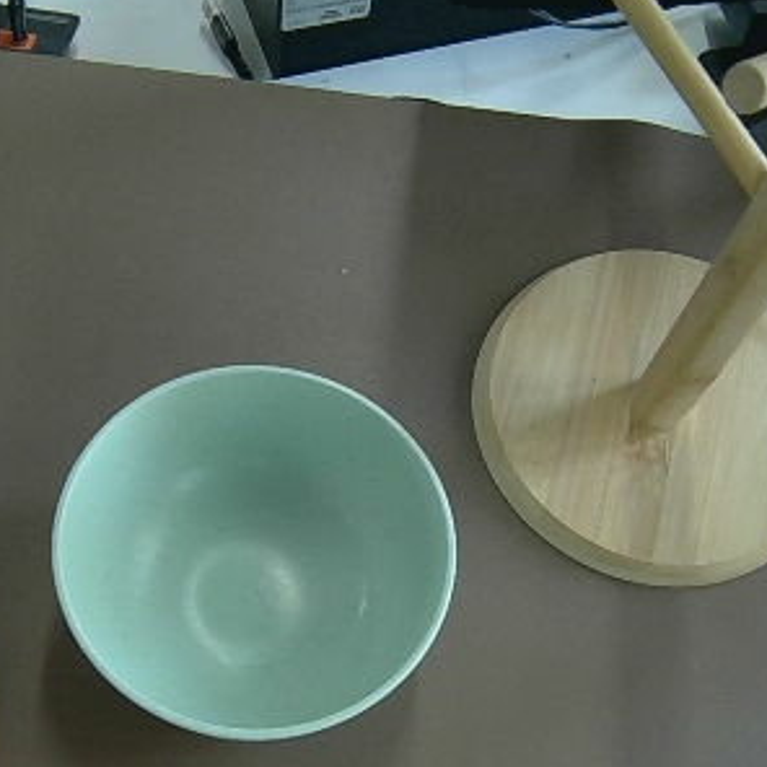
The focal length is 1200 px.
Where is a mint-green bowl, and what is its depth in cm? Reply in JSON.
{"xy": [252, 553], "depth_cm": 44.7}
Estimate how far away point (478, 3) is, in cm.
53.6
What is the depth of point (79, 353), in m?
0.485
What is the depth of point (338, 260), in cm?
51.3
